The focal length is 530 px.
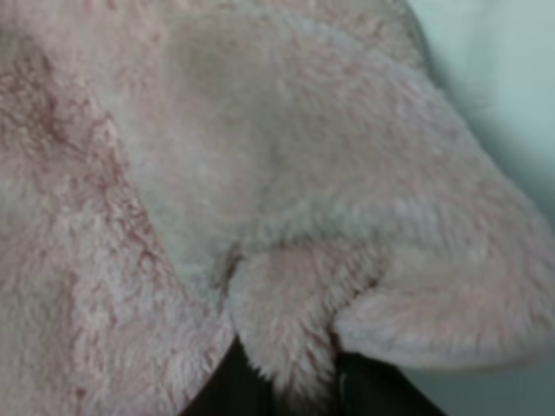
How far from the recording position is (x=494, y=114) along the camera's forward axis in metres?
0.12

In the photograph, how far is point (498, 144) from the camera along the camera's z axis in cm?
12.5

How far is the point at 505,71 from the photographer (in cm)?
12.2

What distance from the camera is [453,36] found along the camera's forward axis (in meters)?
0.12

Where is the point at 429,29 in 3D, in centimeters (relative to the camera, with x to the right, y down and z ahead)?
(3.3, -4.0, 11.8)

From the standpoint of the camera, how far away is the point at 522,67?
0.12 meters

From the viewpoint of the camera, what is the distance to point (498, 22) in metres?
0.12

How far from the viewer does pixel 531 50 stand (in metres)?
0.12

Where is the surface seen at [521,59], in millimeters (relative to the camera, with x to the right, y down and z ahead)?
(55, -34, 122)

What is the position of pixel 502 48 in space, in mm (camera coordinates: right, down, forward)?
(50, -36, 120)

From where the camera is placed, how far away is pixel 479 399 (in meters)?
0.14

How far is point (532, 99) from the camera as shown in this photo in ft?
0.41

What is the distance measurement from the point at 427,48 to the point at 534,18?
25mm
